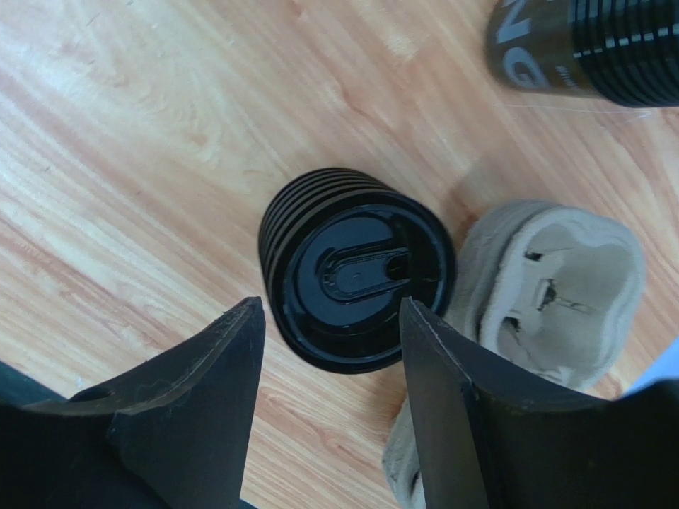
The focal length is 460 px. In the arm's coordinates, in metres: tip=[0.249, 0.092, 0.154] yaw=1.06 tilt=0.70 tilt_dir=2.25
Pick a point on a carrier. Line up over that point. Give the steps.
Carrier: pixel (557, 276)
Where the gripper would land: (295, 261)
Gap right in the image ≈ 0.179 m
Gap up in the image ≈ -0.035 m
Image right, in the arm's axes = (cos(yaw), sin(yaw)) = (cos(1.06), sin(1.06)) = (0.489, 0.872)
Image up, in the arm's axes = (-sin(yaw), cos(yaw)) = (-0.872, 0.489)
Move = gap right * image right + gap up * image up = 0.179 * (0.489, 0.872) + (-0.035) * (-0.872, 0.489) = (0.118, 0.139) m
Target = tip + move = (0.249, 0.092) + (0.118, 0.139) = (0.367, 0.231) m
Length of the move = sqrt(0.118^2 + 0.139^2) = 0.182 m
Lined up already (within 0.02 m)? 0.182 >= 0.02, so no
